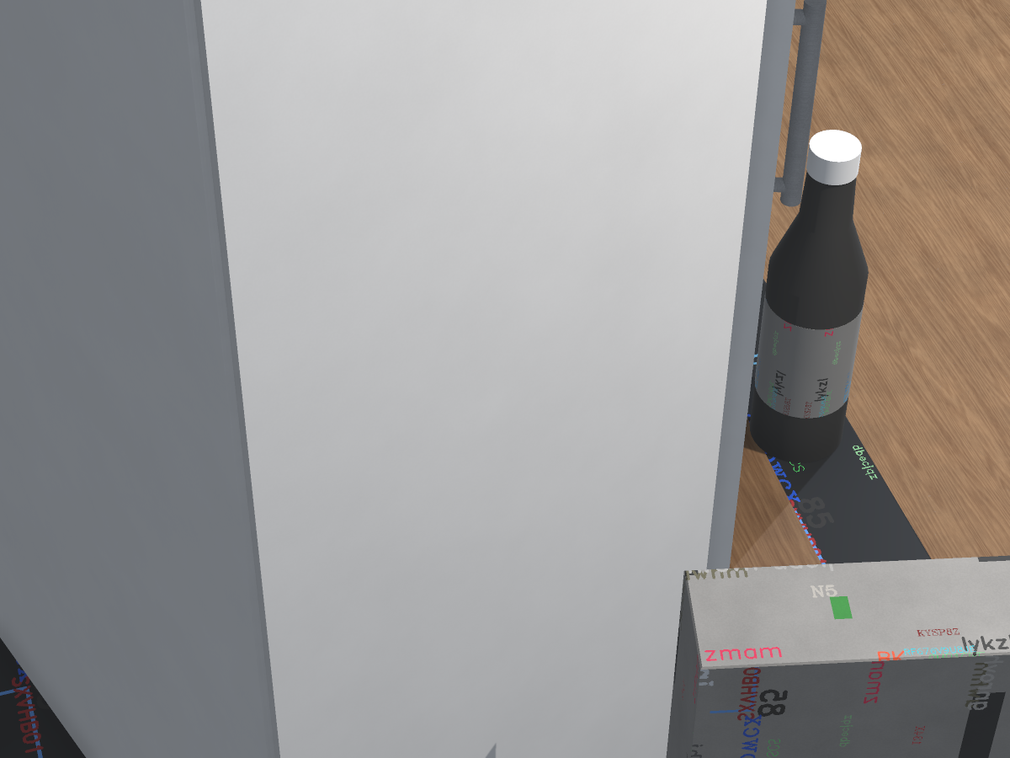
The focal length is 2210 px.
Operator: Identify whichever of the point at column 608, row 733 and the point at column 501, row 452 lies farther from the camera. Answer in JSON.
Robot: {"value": "point at column 608, row 733"}
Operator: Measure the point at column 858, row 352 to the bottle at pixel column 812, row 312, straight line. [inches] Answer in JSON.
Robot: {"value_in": 42.2}
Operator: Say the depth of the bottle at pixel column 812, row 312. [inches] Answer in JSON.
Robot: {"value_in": 52.0}
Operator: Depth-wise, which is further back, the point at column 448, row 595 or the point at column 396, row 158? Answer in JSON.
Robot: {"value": "point at column 448, row 595"}
